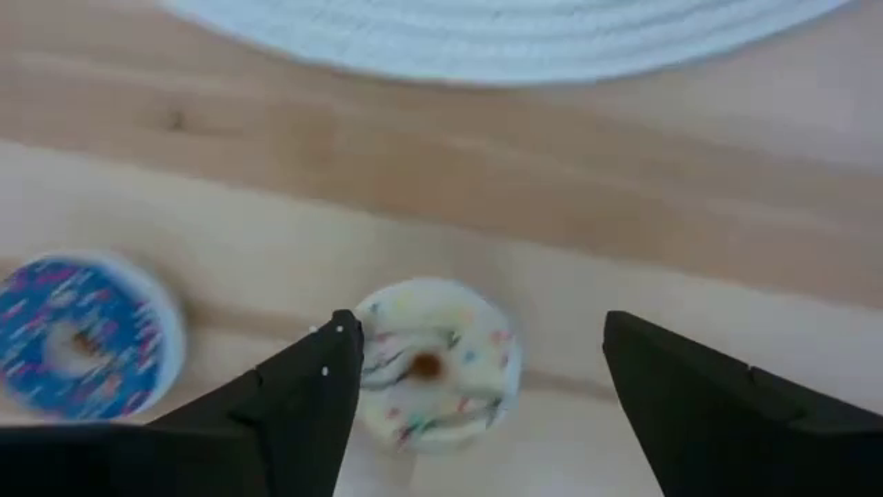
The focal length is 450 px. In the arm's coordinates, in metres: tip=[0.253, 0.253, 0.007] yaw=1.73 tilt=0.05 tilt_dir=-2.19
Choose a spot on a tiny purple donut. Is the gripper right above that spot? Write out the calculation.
Tiny purple donut: pixel (83, 338)
Going straight down, the gripper lands at: (485, 323)
Error right in the picture ≈ -0.103 m
Error up in the picture ≈ -0.006 m
Picture right, in the arm's axes = (cos(yaw), sin(yaw)) = (cos(1.73), sin(1.73)) = (-0.159, 0.987)
Picture up, in the arm's axes = (-sin(yaw), cos(yaw)) = (-0.987, -0.159)
Move = error right × picture right + error up × picture up = -0.103 × (-0.159, 0.987) + (-0.006) × (-0.987, -0.159) = (0.022, -0.101) m
Goal = tip + move = (0.253, 0.253) + (0.022, -0.101) = (0.275, 0.152) m
Distance to move = √(0.022² + (-0.101)²) = 0.103 m
Lined up (within 0.02 m)? 0.103 ≥ 0.02, so no
